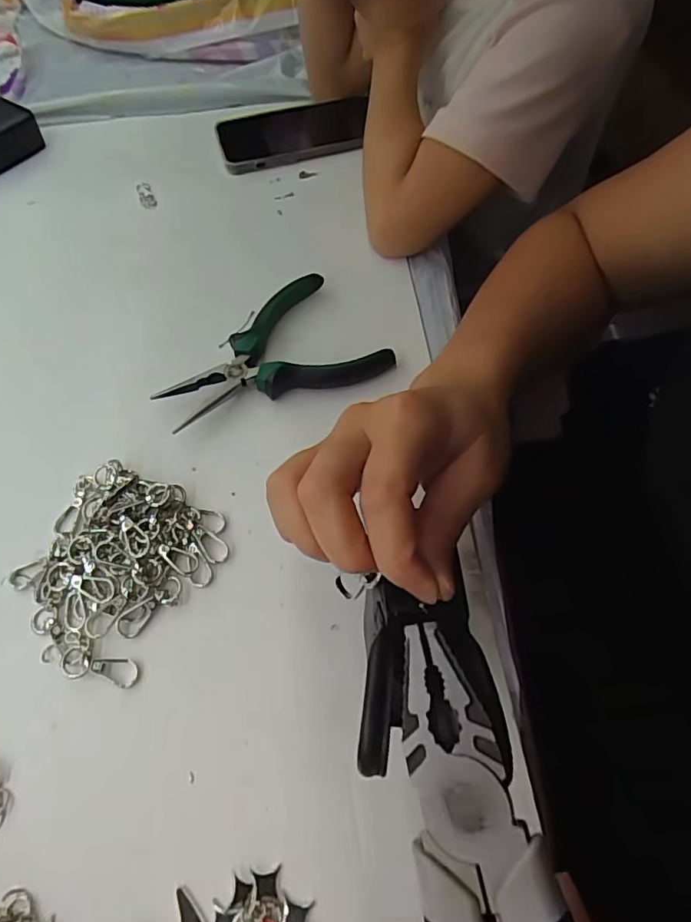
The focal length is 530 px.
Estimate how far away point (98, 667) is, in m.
0.27
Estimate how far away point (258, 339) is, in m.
0.35
